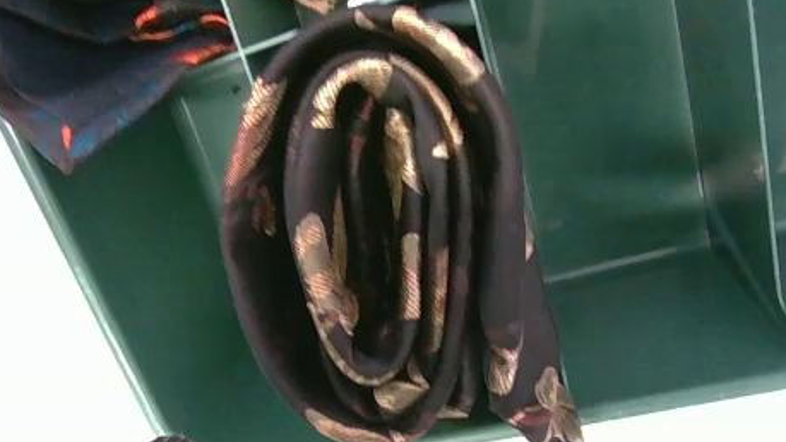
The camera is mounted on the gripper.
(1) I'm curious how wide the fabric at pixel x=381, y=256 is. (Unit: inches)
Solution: Approximately 2.5 inches.
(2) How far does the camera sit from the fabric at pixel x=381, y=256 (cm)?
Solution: Maybe 15.0 centimetres.
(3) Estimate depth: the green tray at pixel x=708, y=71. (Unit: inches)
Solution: Depth: 7.6 inches.
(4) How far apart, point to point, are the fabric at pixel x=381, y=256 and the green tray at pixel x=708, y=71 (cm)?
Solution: Best guess: 12.0 centimetres.
